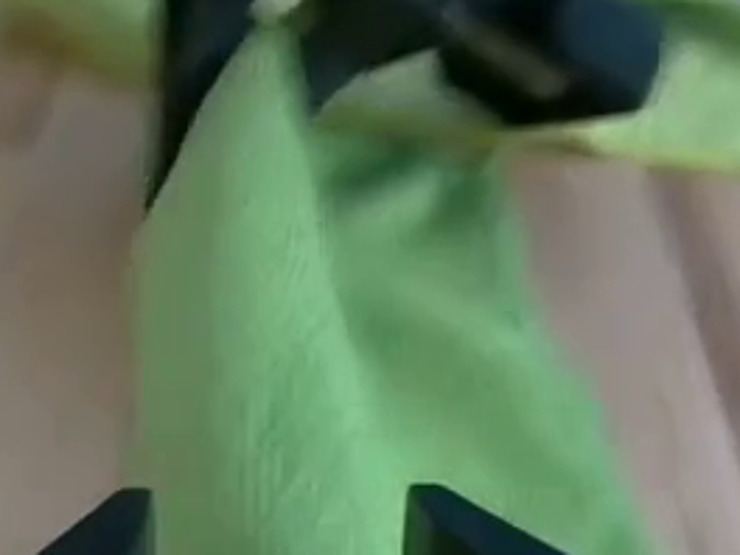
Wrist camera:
From the camera, how far is the point at (x=500, y=200)? Answer: Approximately 27.5 cm
From the camera, how far is the point at (x=618, y=270)? Answer: Approximately 26.8 cm
From the camera, how far is the point at (x=306, y=49)? Answer: Approximately 24.0 cm
From the camera, how far is the point at (x=542, y=1)? Answer: Approximately 24.6 cm
From the camera, how far is the point at (x=716, y=533)? Answer: Approximately 21.0 cm
From the camera, how far is the point at (x=668, y=416)? Answer: Approximately 23.2 cm
What is the distance between the camera and the point at (x=640, y=93)? Answer: Approximately 25.2 cm
